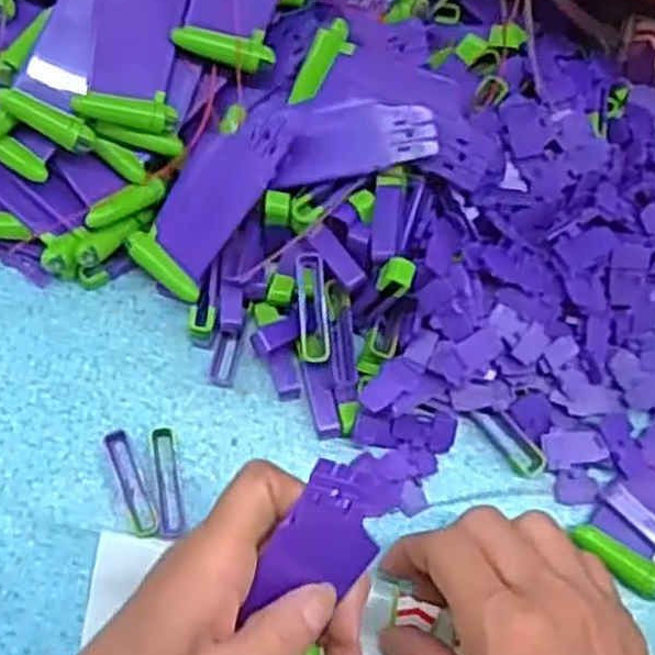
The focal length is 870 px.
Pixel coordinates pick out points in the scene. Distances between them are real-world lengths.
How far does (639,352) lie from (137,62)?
0.251 metres

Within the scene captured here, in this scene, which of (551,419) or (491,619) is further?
(551,419)

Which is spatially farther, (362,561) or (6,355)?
(6,355)

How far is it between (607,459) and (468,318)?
0.283 feet

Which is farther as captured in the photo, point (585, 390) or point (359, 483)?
point (585, 390)

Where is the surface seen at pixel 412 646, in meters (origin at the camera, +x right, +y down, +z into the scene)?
(0.033, 0.126, 0.352)

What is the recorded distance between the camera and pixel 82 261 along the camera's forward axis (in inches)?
14.81

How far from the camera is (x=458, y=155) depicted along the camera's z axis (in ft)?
1.195

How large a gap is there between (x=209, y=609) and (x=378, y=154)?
192mm

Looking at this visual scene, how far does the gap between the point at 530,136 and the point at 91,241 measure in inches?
7.71

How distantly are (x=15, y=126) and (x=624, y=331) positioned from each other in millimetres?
279

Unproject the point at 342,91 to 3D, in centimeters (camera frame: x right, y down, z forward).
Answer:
(0.6, -9.9, 36.6)

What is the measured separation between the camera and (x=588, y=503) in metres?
0.385

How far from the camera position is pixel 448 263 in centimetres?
36.9

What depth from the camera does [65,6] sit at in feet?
1.165

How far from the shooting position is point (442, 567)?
1.075ft

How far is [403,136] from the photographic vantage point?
36.3 centimetres

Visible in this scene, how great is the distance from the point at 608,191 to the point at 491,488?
138 mm

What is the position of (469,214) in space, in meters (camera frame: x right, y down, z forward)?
(0.059, -0.047, 0.372)

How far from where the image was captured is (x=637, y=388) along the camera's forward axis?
0.393 metres

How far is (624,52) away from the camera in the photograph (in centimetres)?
43.4
